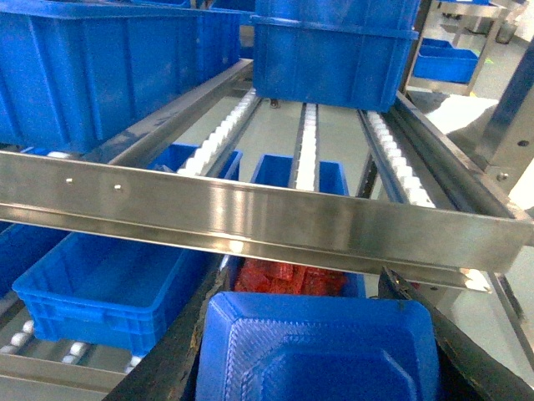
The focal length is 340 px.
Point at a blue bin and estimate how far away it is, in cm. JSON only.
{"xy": [330, 52], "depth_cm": 71.6}
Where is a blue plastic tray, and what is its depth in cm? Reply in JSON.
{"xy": [88, 68], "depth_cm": 40.0}
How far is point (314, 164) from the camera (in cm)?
48.7
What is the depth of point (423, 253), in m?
0.37
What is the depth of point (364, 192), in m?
1.25
